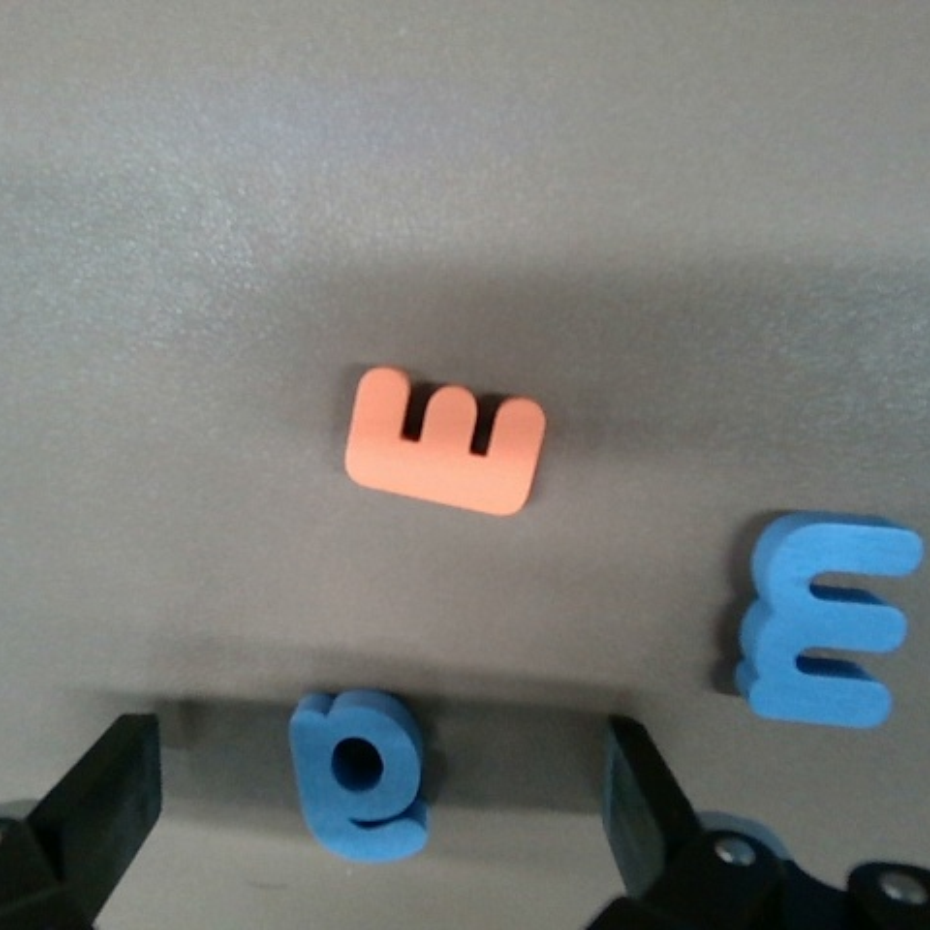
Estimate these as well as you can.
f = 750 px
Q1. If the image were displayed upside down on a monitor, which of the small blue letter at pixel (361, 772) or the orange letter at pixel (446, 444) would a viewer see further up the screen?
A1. the small blue letter

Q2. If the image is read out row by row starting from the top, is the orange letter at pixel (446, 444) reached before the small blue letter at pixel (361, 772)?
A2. yes

